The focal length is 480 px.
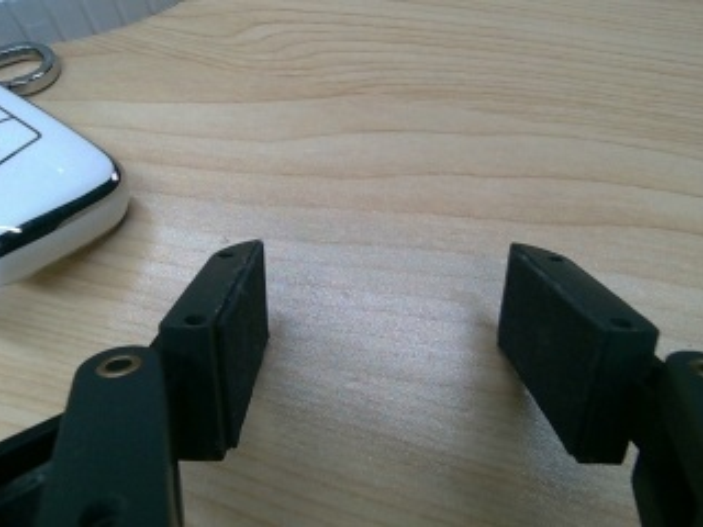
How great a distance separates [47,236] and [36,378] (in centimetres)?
3.1

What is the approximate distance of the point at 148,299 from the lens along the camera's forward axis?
112mm

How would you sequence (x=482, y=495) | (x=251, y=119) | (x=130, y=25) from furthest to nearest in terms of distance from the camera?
(x=130, y=25) > (x=251, y=119) > (x=482, y=495)

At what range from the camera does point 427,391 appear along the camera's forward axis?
10.3 centimetres

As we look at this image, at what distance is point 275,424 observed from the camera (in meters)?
0.099

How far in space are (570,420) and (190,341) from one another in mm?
57

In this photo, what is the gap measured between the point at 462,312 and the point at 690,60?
12.4 cm

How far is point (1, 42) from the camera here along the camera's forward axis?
5.99 inches

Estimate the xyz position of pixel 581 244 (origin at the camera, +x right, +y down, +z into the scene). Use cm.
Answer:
(5.8, -0.5, 12.1)

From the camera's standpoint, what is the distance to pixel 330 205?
12.6 cm

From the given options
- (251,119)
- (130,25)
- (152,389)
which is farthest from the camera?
(130,25)

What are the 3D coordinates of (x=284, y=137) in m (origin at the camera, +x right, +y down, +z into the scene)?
(-0.019, -0.036, 0.137)

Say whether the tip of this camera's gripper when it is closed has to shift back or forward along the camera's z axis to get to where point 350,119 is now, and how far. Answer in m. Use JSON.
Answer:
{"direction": "forward", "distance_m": 0.029}

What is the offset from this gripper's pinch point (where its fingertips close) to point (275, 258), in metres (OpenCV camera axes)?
(-0.026, -0.008, 0.006)

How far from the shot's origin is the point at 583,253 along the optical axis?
0.120 metres

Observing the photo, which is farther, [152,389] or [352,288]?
[352,288]

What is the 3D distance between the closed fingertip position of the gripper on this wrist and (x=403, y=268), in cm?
0.9

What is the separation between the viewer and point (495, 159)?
13.5 cm

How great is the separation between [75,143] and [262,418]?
0.254 ft

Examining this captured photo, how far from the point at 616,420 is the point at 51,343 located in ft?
0.368

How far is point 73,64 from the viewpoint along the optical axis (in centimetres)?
15.1

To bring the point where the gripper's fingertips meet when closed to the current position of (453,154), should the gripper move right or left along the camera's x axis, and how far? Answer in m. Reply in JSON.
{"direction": "right", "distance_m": 0.021}

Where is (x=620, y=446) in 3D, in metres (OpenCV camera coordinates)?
(0.039, 0.027, 0.070)

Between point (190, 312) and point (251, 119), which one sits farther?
point (251, 119)

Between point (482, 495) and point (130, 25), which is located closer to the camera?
point (482, 495)

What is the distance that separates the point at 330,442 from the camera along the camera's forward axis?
0.098 meters
